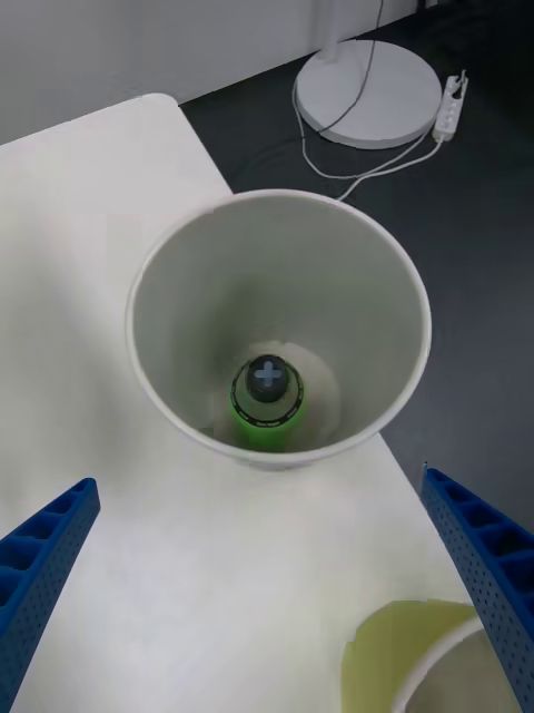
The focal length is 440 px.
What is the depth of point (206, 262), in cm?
37.3
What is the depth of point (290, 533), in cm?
46.0
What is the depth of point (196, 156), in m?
0.66
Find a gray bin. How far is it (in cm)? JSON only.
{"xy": [177, 289], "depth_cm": 36.5}
